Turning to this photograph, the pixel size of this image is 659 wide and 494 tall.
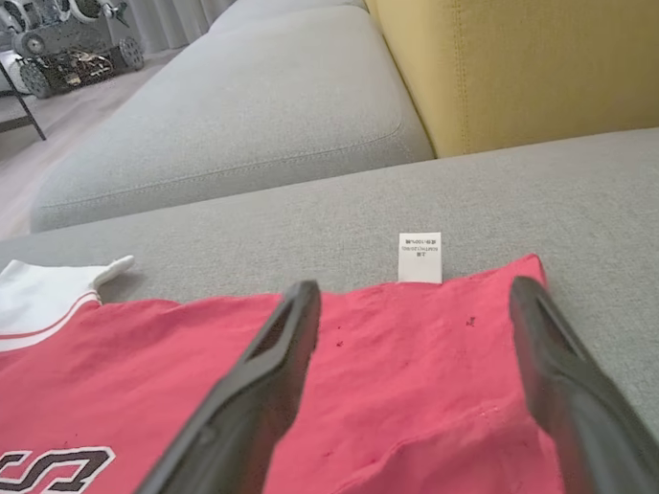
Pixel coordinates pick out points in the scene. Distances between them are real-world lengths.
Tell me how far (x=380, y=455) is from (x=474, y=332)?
8.0cm

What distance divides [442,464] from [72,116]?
2.76m

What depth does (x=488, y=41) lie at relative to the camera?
0.49m

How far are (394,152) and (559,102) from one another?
8.48 inches

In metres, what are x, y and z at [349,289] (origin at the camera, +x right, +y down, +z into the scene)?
(0.012, 0.026, 0.292)

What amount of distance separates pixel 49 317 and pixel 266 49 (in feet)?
2.67

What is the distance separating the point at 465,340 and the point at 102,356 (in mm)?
205

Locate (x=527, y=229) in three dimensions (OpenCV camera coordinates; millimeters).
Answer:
(133, -12, 303)

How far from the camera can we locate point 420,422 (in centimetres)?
20.0

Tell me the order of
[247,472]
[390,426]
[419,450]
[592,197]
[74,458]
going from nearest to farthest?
[247,472], [419,450], [390,426], [74,458], [592,197]

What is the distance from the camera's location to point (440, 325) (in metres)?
0.24

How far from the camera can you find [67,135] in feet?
7.40

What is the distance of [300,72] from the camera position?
816 millimetres

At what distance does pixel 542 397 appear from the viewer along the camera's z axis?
8.0 cm

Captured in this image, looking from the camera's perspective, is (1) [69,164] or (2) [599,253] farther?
(1) [69,164]

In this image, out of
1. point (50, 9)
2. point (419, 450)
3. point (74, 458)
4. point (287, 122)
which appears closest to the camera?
point (419, 450)

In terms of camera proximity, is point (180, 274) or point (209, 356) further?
point (180, 274)

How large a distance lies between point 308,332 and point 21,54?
3592 millimetres

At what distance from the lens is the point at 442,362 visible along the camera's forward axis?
0.23m

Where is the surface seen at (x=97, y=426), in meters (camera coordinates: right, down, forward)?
(-0.114, 0.090, 0.252)

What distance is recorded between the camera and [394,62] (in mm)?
982

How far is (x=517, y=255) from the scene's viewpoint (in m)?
0.28

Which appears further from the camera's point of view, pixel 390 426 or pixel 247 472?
pixel 390 426
